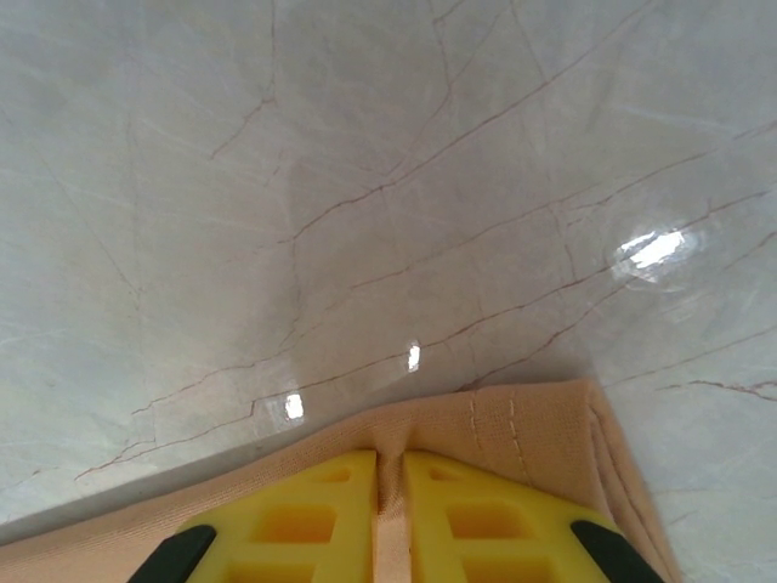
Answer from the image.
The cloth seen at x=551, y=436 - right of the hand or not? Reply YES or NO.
YES
